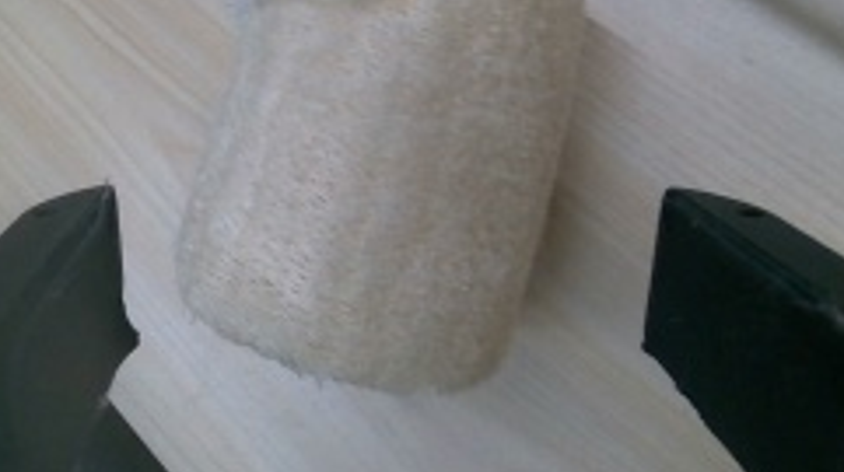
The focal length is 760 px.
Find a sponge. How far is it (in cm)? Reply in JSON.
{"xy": [390, 201], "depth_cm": 12.0}
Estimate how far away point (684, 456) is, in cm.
15.2
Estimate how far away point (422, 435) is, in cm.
17.9
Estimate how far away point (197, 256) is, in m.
0.130
